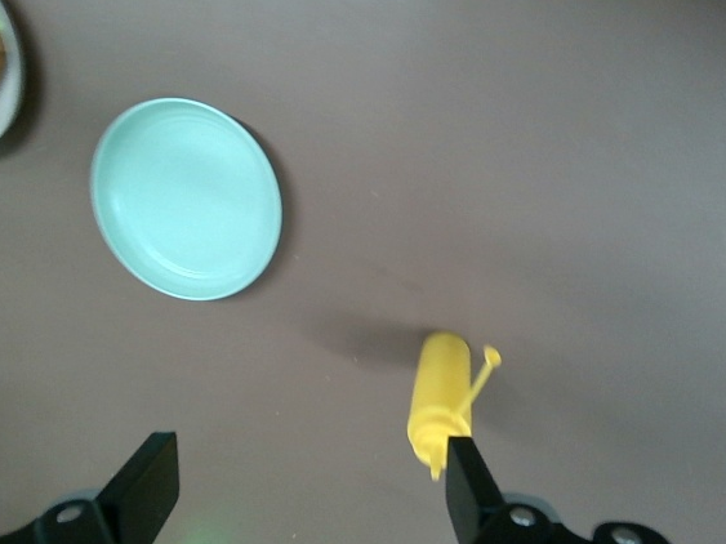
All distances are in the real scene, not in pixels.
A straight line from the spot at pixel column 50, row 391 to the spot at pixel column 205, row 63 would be 459mm long.
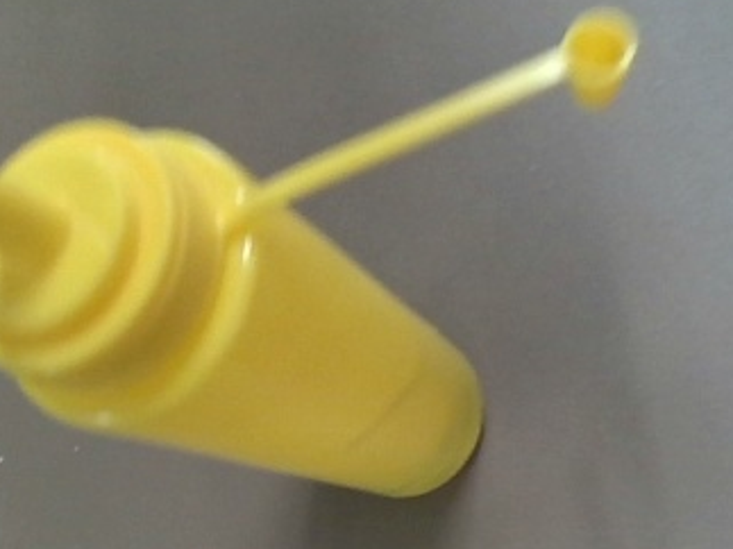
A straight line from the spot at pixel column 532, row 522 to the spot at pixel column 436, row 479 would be 27mm long.
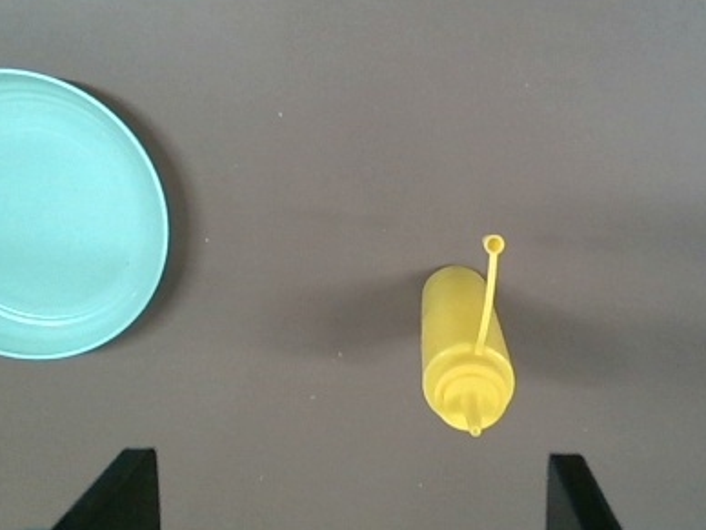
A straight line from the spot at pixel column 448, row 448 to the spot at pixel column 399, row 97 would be 263mm long.
